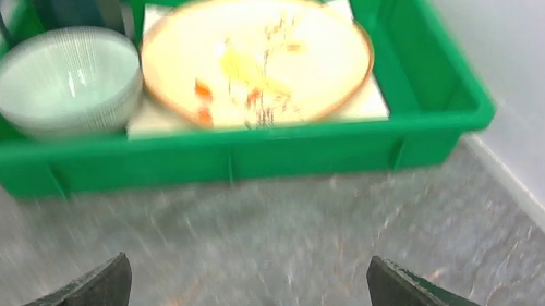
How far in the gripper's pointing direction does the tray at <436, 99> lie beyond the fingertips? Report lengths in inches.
approximately 8.3 inches
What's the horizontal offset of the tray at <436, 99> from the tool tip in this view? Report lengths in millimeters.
right by 152 millimeters
